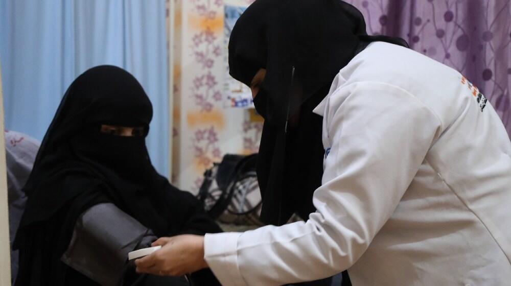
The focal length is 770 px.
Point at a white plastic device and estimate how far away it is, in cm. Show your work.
Pixel: (142, 252)
Edges: (128, 257), (161, 246)
Span in pixels = sqrt((161 - 128)^2 + (257 - 246)^2) = 35 px
True span: about 8.1 cm
Depth = focal length * true span / span in pixels = 770 * 8.1 / 35 = 178.2 cm
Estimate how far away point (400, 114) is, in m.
1.562
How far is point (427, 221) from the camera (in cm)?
165.2
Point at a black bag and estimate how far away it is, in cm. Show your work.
Pixel: (232, 191)
Edges: (229, 154), (236, 224)
Span in pixels = sqrt((236 - 229)^2 + (224 - 154)^2) = 70 px
True span: about 32.1 cm
Depth = focal length * true span / span in pixels = 770 * 32.1 / 70 = 353.1 cm
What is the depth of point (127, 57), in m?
3.420
